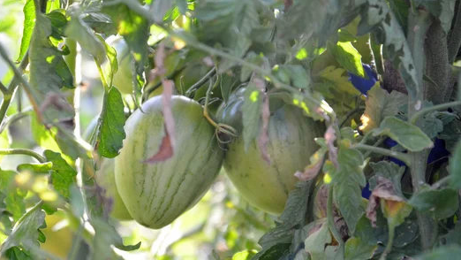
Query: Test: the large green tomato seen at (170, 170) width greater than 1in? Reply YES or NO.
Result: YES.
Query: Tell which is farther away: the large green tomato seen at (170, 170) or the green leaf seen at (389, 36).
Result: The large green tomato.
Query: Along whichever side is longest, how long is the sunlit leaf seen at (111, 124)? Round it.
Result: Around 2in.
